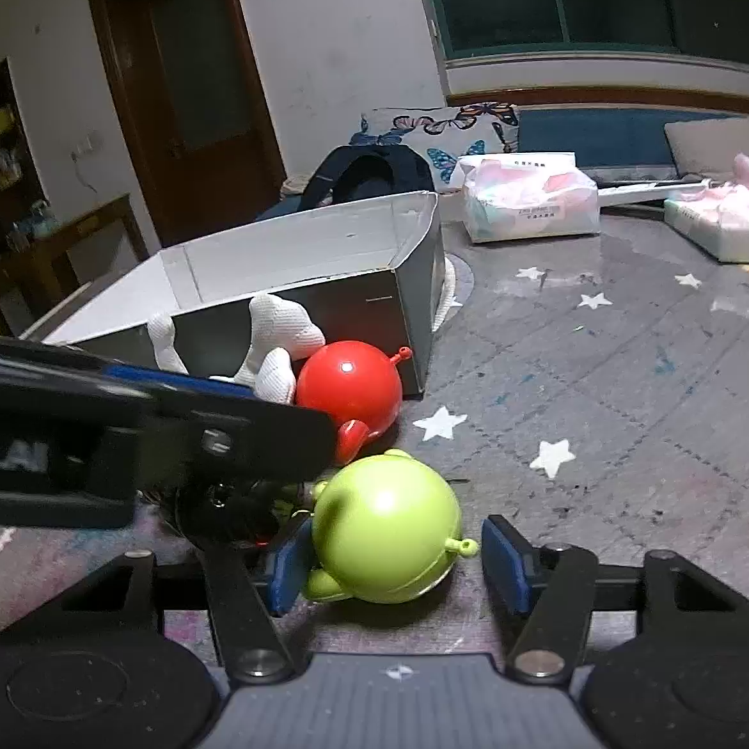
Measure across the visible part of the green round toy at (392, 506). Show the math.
Actual span ≈ 4.6 cm
Opposite edges: (387, 604), (395, 449)
Span in the image = √((395 - 387)² + (604 - 449)²) = 155 px
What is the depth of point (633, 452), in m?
0.19
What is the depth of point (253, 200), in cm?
231.7
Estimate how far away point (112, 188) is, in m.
2.14
